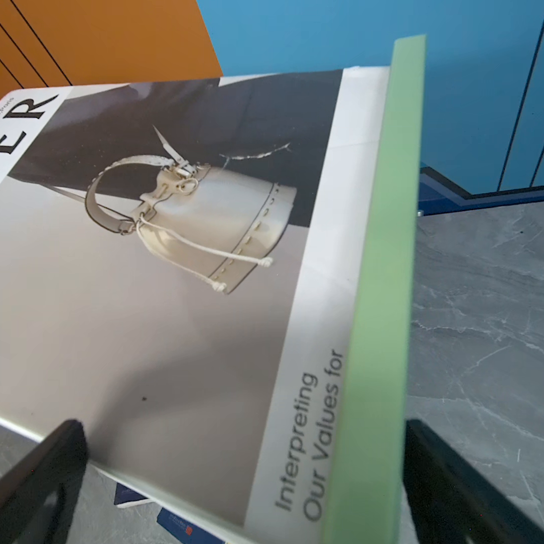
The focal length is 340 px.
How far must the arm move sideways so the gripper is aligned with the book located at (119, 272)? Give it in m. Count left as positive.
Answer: 0.044
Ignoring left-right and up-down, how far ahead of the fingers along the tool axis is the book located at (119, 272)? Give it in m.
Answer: 0.047
